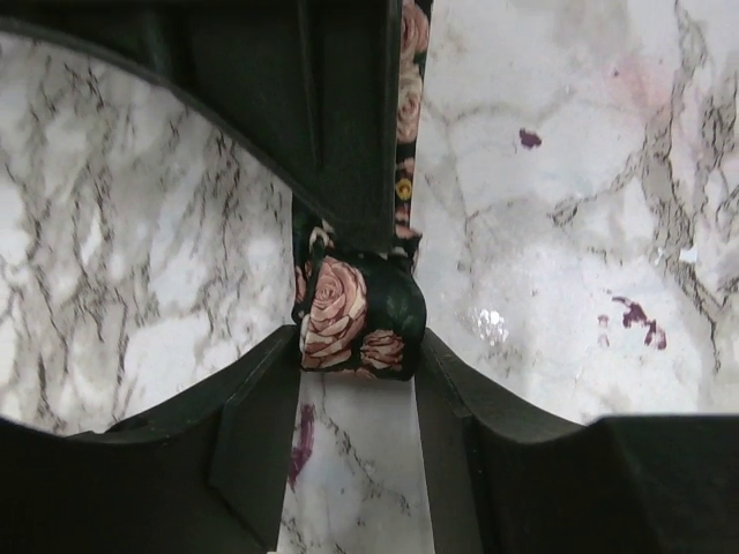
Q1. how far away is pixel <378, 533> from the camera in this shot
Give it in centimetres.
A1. Around 15.2 cm.

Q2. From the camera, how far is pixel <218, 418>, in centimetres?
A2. 8.1 cm or so.

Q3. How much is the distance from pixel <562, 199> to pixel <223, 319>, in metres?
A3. Straight line: 0.138 m.

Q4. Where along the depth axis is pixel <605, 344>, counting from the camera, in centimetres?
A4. Roughly 16.7 cm.

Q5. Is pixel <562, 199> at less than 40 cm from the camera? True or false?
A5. True.

